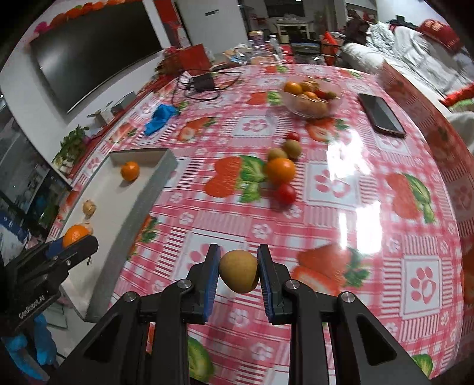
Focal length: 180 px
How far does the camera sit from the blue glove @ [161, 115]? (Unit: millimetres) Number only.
390
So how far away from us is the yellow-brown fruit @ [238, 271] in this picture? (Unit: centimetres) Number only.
10
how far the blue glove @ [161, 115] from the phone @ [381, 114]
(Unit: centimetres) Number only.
50
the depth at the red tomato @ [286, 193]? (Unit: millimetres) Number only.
189
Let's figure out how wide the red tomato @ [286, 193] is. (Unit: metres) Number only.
0.02
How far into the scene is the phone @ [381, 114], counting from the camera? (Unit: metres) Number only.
0.25
